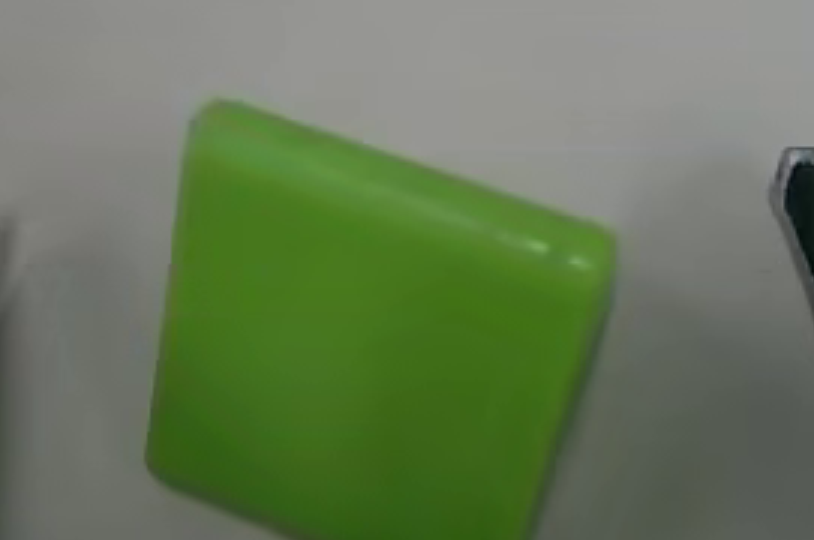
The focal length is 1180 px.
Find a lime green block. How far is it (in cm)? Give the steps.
Position in the image: (382, 322)
Edge pixels: (168, 293), (561, 427)
Span in the image = √((561 − 168)² + (427 − 293)²) = 415 px
True span ≈ 2.8 cm
Distance = focal length × true span ÷ span in the image = 1180 × 2.8 ÷ 415 = 8.0 cm
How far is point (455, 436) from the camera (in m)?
0.080
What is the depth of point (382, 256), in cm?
7.8
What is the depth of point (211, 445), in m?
0.087
